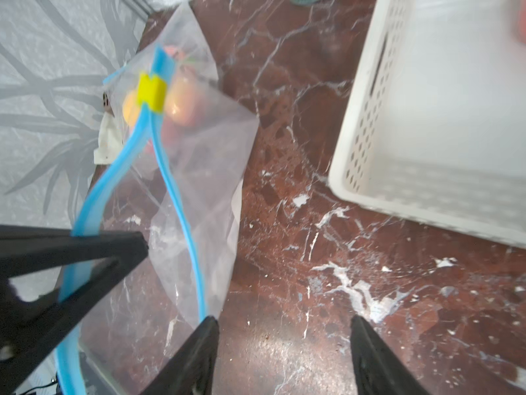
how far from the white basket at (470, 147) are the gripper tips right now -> Close to 23.6 centimeters.
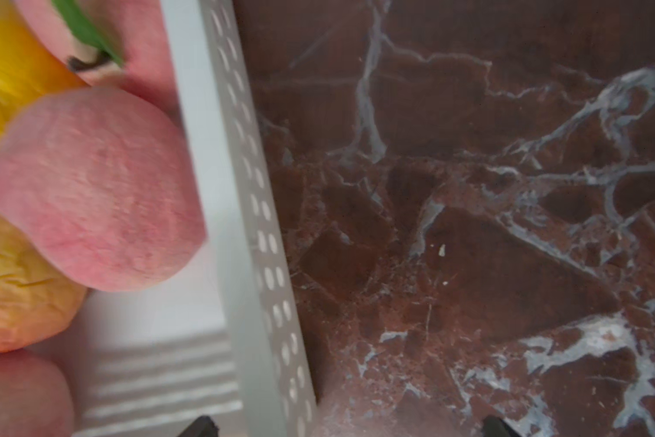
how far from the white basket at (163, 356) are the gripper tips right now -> Close to 12.6 centimeters.
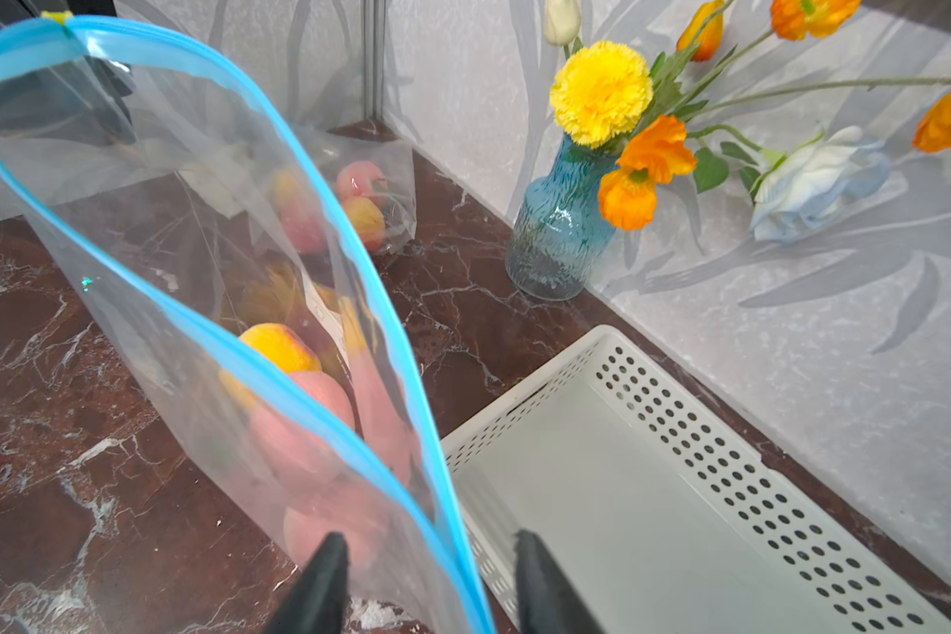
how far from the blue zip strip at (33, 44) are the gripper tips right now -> Close to 20.3 centimeters.
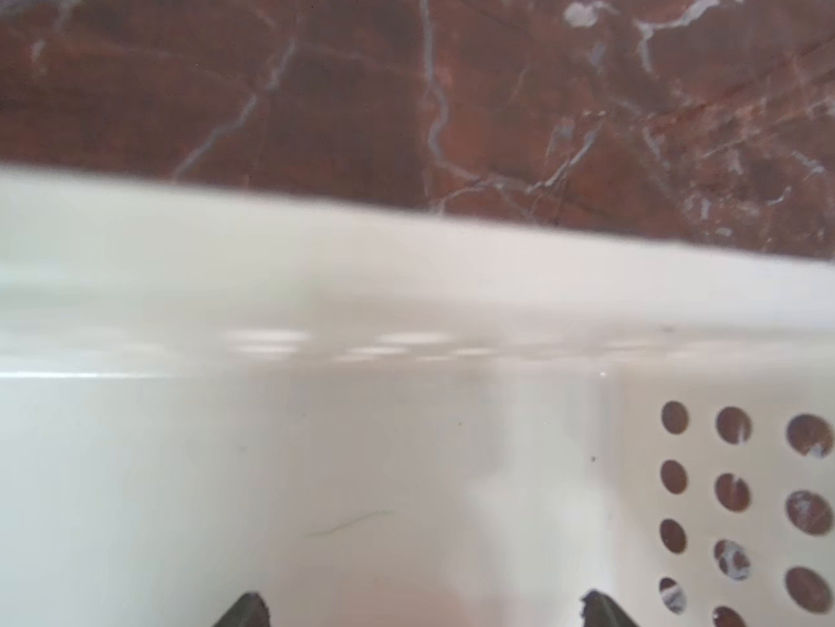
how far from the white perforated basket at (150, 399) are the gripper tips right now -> Close to 7.1 centimeters.
